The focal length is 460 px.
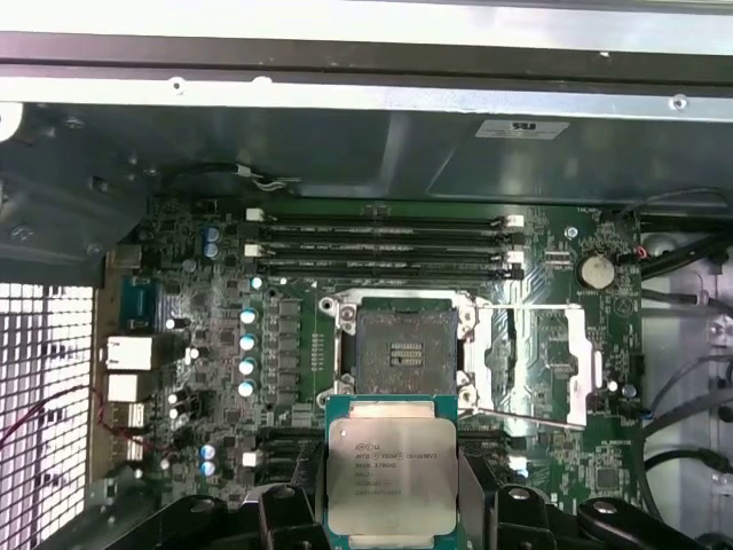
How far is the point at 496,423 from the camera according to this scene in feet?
0.88

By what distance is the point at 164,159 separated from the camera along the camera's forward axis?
20.4 cm

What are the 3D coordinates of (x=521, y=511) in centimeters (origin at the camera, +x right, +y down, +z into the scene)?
(3.5, 5.2, 10.1)

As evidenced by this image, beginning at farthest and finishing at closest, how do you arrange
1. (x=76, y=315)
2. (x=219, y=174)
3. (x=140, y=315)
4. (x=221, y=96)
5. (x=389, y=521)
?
(x=76, y=315) → (x=140, y=315) → (x=219, y=174) → (x=389, y=521) → (x=221, y=96)

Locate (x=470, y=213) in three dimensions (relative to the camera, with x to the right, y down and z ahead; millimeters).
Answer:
(63, -40, 272)

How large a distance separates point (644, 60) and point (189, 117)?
5.58 inches

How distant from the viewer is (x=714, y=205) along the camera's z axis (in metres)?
0.27

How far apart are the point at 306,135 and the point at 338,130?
15 mm

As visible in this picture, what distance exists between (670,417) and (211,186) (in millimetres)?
273

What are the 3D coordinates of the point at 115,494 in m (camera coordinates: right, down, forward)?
(-0.133, 0.114, 0.239)

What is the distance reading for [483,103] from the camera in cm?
12.4

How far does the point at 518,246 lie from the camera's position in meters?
0.26

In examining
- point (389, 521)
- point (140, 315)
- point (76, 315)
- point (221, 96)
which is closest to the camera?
point (221, 96)

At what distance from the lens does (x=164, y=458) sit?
0.25 metres

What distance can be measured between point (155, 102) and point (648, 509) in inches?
12.52

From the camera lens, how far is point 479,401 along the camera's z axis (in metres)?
0.27

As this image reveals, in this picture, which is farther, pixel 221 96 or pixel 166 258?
pixel 166 258

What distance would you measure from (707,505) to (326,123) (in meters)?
0.33

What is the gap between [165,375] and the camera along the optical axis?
26.5cm

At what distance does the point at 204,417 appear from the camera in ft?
0.87

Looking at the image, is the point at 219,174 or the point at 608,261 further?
the point at 608,261

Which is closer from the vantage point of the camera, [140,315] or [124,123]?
[124,123]

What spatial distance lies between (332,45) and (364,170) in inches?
3.71
